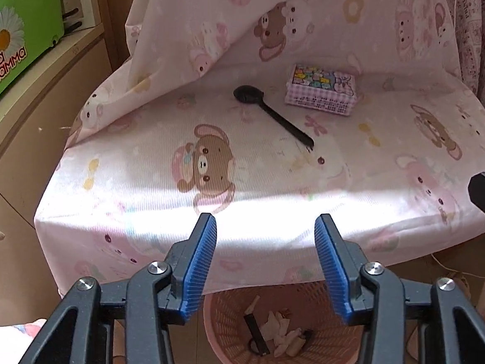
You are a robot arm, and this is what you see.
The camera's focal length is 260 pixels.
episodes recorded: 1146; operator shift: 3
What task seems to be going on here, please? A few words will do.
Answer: Picking up items from a cloth-covered surface
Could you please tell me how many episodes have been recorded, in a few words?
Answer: 1146 episodes
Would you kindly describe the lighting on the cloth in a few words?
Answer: Bright, with a shiny glare
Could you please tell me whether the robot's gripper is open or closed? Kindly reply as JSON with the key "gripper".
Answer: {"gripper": "open"}
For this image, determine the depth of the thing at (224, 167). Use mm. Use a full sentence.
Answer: From where the picture was taken, the thing at (224, 167) is about 204 mm away.
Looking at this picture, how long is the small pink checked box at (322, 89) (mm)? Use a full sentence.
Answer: The longest side of the small pink checked box at (322, 89) is approximately 73 mm.
